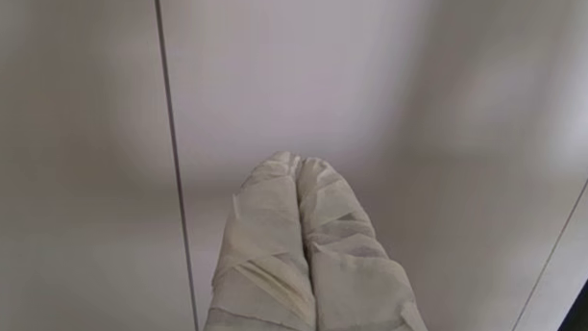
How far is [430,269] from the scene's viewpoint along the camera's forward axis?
80.5cm

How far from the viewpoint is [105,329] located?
2.766 ft

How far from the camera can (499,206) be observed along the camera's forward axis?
2.422ft

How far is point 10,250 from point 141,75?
0.988 feet

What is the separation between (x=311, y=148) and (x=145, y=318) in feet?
1.19

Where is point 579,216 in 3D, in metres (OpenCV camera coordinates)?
(0.330, 0.060, 0.759)

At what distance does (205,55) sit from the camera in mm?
570

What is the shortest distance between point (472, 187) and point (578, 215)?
14.7 cm

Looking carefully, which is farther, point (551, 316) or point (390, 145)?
point (551, 316)

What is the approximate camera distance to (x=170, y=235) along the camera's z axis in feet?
2.38

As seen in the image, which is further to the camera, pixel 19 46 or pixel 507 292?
pixel 507 292

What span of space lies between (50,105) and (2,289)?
309 millimetres

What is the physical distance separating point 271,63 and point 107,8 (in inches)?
5.98

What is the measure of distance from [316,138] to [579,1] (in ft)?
0.85

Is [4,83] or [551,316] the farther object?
[551,316]

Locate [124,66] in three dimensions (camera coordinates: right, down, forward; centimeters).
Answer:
(-15.6, -8.9, 56.9)

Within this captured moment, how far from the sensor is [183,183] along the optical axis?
670mm

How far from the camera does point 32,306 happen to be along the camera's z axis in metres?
0.79

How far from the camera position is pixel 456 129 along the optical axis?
0.66 meters

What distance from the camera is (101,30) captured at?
543 millimetres

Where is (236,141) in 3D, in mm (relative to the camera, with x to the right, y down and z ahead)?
(-60, -23, 640)
